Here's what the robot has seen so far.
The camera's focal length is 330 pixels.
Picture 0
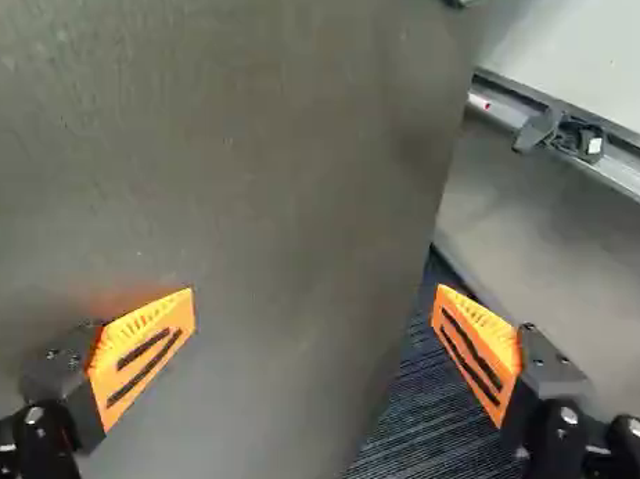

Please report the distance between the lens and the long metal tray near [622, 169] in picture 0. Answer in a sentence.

In camera coordinates, the long metal tray near [622, 169] in picture 0 has a depth of 589 millimeters.

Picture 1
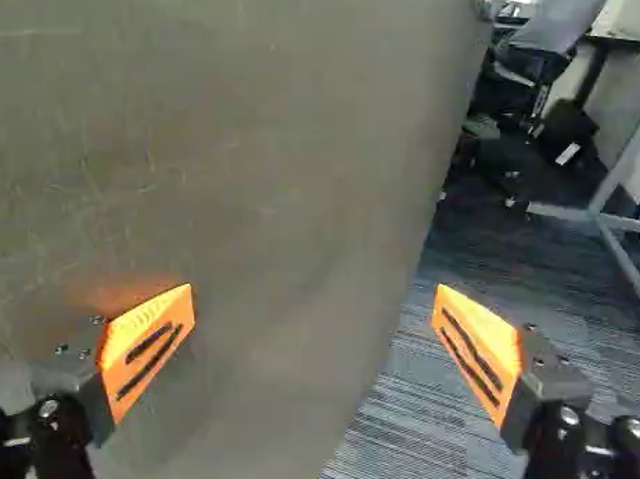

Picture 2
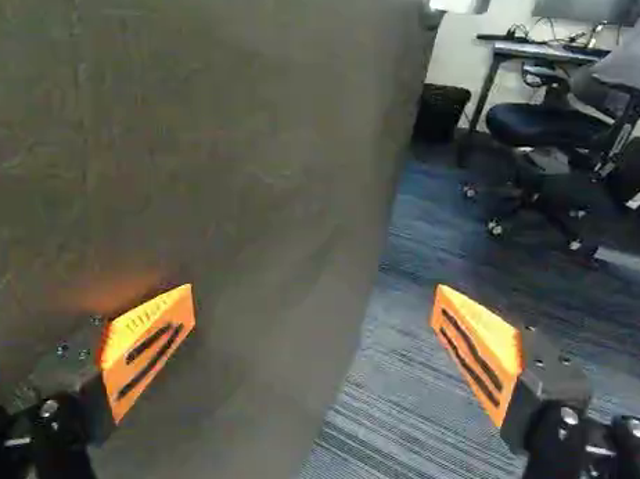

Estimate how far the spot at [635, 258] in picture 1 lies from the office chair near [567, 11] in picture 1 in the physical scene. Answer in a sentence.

The spot at [635, 258] in picture 1 lies at a distance from the office chair near [567, 11] in picture 1 of about 1141 millimeters.

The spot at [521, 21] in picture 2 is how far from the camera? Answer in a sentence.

The distance between the lens and the spot at [521, 21] in picture 2 is 2190 millimeters.

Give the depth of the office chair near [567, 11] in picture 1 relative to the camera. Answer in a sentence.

The distance between the camera and the office chair near [567, 11] in picture 1 comes out to 1422 millimeters.

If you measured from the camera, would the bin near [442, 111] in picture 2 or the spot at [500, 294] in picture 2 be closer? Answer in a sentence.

Weighing the bin near [442, 111] in picture 2 against the spot at [500, 294] in picture 2 for camera distance, the nearer is the spot at [500, 294] in picture 2.

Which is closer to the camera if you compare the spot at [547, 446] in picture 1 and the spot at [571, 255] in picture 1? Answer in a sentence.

When the spot at [547, 446] in picture 1 and the spot at [571, 255] in picture 1 are compared by distance to the camera, the closer is the spot at [547, 446] in picture 1.

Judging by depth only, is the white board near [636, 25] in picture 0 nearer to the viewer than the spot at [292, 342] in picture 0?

no

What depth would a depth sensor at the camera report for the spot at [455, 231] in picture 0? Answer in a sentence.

From the lens, the spot at [455, 231] in picture 0 is about 1261 millimeters away.

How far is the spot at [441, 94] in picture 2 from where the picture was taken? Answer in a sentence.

The distance between the camera and the spot at [441, 94] in picture 2 comes out to 2472 millimeters.

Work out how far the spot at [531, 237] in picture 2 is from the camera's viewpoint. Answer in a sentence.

The spot at [531, 237] in picture 2 sits 1717 millimeters from the camera.

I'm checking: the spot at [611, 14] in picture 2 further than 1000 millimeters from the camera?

yes

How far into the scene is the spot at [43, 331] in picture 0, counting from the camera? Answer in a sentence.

The camera is separated from the spot at [43, 331] in picture 0 by 128 millimeters.

